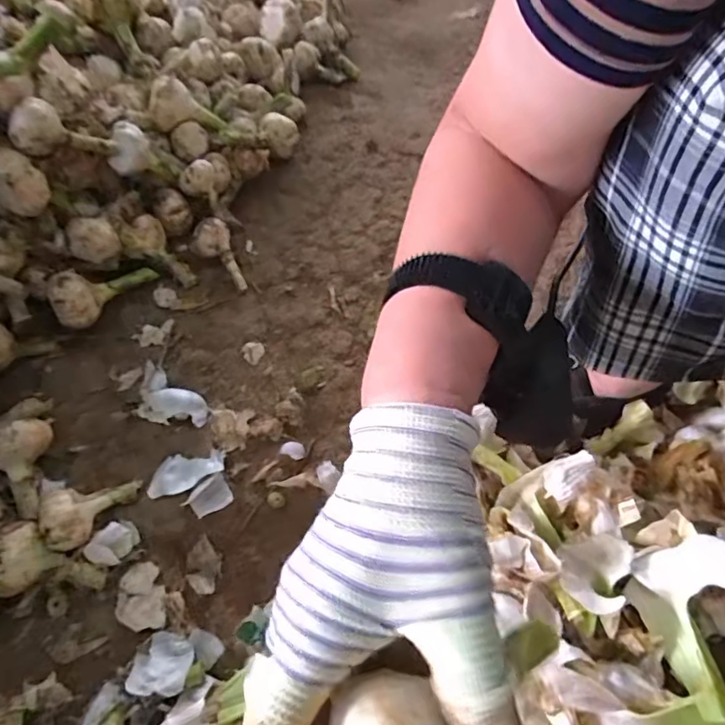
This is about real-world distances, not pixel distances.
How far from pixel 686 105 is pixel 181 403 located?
0.44 metres

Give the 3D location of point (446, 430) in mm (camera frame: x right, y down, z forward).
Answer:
(31, 25, 191)

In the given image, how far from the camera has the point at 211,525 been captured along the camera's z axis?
1.522ft

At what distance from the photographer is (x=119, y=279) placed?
1.843ft

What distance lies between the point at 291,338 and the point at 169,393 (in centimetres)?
13.5

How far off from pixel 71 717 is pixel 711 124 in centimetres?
54.2

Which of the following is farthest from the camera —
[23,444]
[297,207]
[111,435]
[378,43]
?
[378,43]

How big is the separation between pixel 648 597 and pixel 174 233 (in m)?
0.59

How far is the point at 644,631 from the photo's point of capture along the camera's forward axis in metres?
0.37

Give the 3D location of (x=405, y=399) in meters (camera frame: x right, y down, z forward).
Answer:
(0.017, 0.014, 0.200)

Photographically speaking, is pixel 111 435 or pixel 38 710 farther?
pixel 111 435

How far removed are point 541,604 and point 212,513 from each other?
0.28 m

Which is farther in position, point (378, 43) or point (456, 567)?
point (378, 43)

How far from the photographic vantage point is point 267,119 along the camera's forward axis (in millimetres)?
660

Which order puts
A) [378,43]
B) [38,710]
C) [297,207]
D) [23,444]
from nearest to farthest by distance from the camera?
1. [38,710]
2. [23,444]
3. [297,207]
4. [378,43]

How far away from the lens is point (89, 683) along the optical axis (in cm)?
41.2

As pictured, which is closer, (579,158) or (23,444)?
(579,158)

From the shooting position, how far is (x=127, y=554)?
44.6 cm

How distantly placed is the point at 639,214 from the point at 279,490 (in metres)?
0.36

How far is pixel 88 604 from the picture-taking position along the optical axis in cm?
43.9

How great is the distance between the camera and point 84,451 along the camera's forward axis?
1.622 ft

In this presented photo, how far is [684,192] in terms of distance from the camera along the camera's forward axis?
0.21m

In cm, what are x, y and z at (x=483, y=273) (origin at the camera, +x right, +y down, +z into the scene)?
(5.5, -4.0, 23.6)
